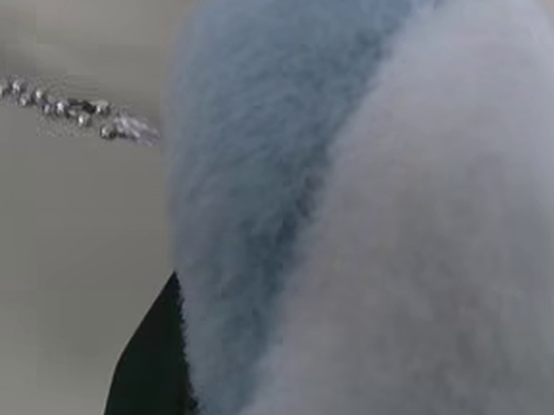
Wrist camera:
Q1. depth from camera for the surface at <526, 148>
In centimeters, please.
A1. approximately 6.4 cm

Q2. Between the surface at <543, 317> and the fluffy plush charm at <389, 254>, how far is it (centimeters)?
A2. approximately 1.4 cm

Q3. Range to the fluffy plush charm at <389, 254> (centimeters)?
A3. approximately 6.0 cm

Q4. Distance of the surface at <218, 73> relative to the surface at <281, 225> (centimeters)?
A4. approximately 1.7 cm

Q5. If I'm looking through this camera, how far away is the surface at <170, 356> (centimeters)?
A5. approximately 6.8 cm

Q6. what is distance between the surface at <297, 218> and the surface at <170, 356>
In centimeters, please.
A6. approximately 1.7 cm

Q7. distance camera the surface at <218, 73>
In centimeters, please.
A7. approximately 7.1 cm

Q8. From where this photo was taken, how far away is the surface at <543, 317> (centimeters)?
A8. approximately 6.3 cm

